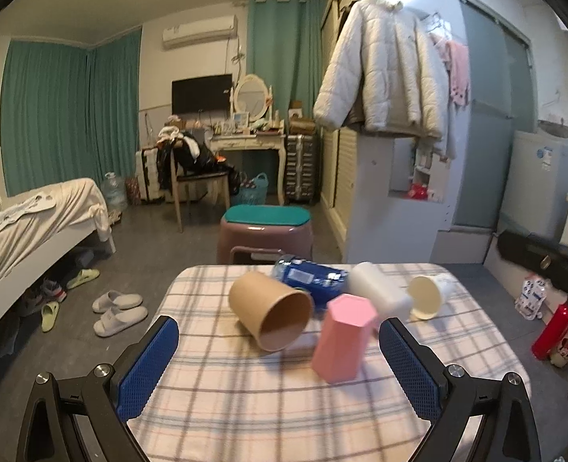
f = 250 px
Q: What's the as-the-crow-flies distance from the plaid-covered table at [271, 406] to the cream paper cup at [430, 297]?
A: Straight-line distance, the plaid-covered table at [271, 406] to the cream paper cup at [430, 297]: 27.8cm.
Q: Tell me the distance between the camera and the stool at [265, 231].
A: The z-distance from the camera to the stool at [265, 231] is 78.5cm.
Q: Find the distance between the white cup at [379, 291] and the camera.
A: The white cup at [379, 291] has a depth from the camera of 31.3cm.
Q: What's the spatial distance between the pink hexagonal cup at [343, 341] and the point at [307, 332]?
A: The distance from the pink hexagonal cup at [343, 341] to the point at [307, 332] is 11.0cm.
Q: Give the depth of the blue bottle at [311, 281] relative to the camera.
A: Relative to the camera, the blue bottle at [311, 281] sits at a depth of 34.5cm.
